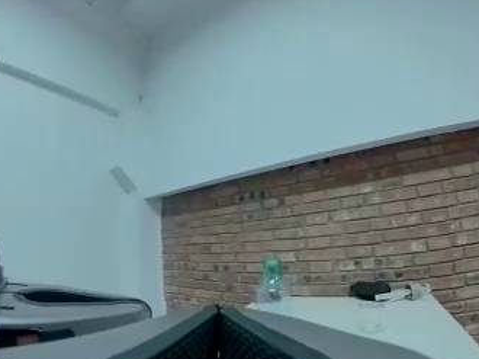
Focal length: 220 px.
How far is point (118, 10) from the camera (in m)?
1.591
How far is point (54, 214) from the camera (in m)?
1.173
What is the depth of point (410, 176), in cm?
76.3
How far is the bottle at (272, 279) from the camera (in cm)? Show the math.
Physical size ≈ 13.7 cm
Endpoints: (272, 257), (272, 301)
Apparent size = 301 - 257 = 44 px
Distance = focal length * physical size / apparent size = 220 * 13.7 / 44 = 68.5 cm
